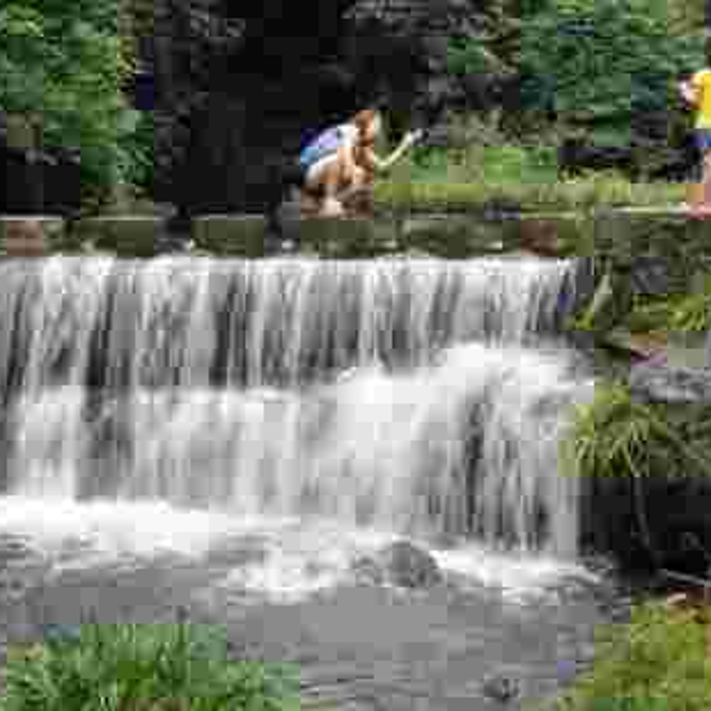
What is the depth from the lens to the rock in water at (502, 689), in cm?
616.0
